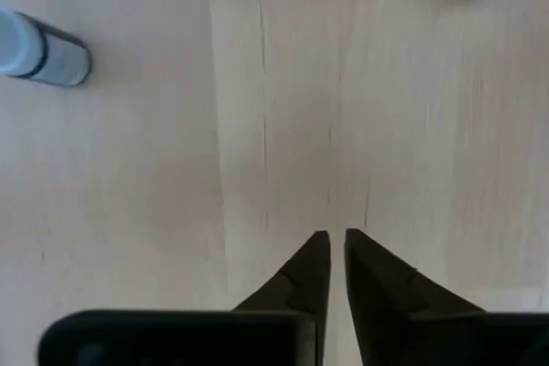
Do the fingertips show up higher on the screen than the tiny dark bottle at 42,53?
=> no
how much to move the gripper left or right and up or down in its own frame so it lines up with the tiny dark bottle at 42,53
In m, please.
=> 0.089 m to the left and 0.059 m up
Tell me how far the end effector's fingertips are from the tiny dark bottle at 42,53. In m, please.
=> 0.107 m
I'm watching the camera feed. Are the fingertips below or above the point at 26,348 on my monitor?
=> above
